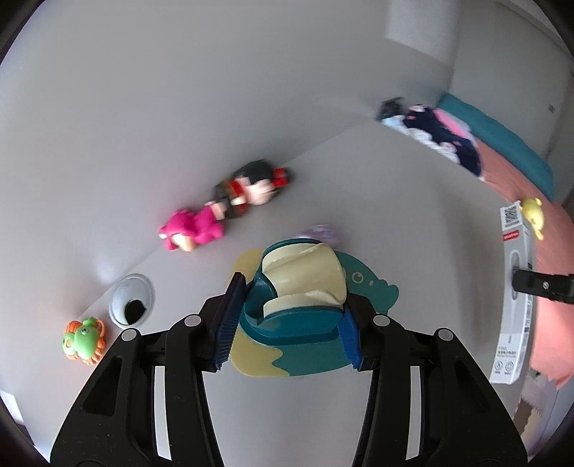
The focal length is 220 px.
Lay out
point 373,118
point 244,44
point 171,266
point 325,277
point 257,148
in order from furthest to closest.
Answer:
point 373,118
point 257,148
point 171,266
point 244,44
point 325,277

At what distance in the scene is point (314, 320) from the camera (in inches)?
3.50

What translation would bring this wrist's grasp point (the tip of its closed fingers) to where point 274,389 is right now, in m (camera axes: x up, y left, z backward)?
(-0.095, 0.011, -0.018)

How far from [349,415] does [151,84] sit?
12.81 inches

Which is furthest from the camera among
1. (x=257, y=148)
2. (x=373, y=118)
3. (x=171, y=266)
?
(x=373, y=118)

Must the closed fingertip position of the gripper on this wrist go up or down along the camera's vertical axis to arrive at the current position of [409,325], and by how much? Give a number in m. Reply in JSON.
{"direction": "down", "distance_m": 0.058}

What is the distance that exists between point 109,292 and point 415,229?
0.387 m

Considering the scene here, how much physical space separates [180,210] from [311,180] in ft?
0.592

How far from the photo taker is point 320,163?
13.15 inches

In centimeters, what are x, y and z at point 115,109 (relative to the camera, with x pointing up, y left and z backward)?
(10.1, 14.3, -12.1)

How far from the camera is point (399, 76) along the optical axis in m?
0.461

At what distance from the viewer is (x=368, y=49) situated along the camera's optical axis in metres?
0.303

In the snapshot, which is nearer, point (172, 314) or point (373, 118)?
point (172, 314)

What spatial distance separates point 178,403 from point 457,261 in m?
0.308

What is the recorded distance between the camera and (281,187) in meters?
0.295

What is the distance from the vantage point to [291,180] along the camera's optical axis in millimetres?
305

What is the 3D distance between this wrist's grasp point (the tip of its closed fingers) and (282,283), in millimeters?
37

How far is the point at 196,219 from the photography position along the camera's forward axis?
22.0 centimetres

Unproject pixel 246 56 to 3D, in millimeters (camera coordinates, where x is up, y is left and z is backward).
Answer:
(182, 43, -177)

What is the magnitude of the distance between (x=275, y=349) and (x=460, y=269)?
25.0 cm

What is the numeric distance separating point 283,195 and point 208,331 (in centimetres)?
23.1

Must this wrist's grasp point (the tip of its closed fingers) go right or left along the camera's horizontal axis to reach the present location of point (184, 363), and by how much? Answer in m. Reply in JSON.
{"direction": "left", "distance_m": 0.030}

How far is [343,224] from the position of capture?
0.845 ft

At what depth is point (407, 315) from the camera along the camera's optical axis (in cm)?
18.6

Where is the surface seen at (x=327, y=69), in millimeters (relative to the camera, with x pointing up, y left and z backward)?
(245, -61, -269)

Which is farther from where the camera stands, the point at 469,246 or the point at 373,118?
the point at 373,118

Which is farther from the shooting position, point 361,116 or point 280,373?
point 361,116
